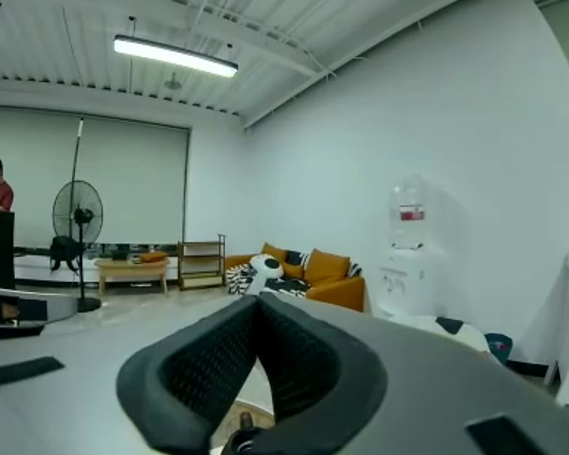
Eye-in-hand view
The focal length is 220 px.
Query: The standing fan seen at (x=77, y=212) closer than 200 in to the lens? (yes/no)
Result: yes
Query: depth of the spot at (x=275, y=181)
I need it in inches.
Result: 124.5 in
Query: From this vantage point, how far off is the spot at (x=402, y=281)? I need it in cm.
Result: 145.8 cm
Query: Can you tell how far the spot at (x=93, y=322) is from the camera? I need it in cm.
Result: 171.9 cm
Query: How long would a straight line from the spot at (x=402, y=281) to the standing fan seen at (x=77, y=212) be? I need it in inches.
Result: 121.5 in
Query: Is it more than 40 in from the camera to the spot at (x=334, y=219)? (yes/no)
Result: yes
